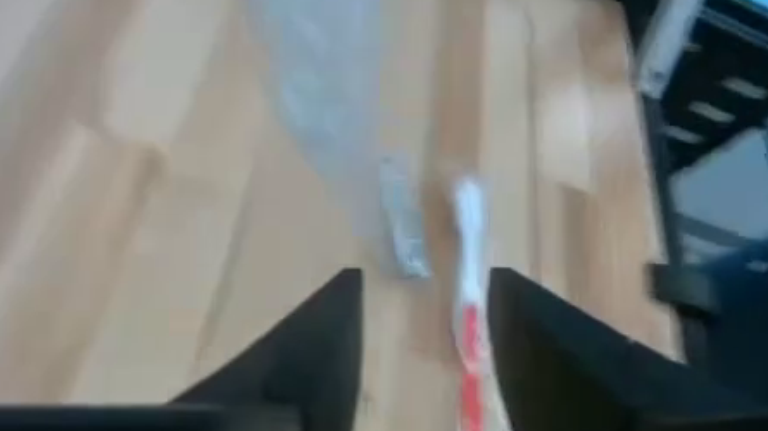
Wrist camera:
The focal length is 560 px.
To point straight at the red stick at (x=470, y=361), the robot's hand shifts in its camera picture down.
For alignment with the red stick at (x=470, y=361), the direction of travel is right.
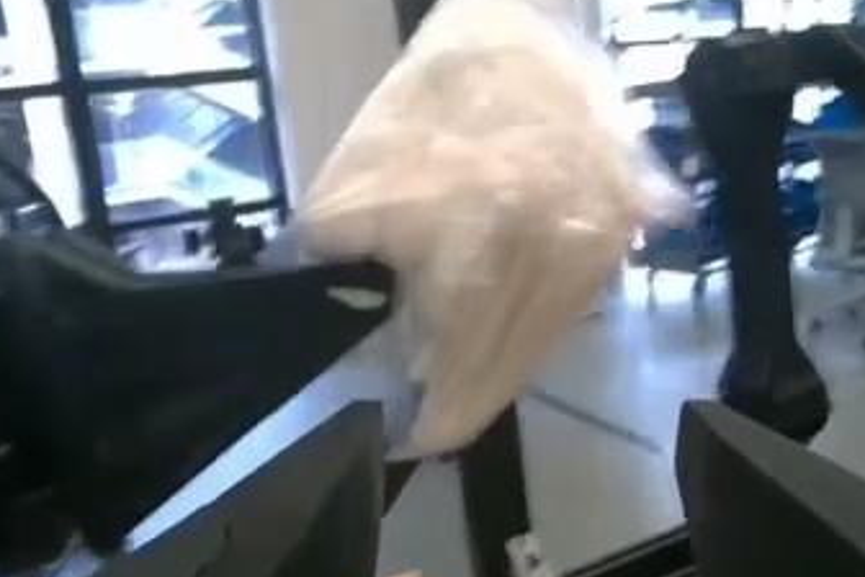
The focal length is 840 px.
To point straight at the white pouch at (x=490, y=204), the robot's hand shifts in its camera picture up.
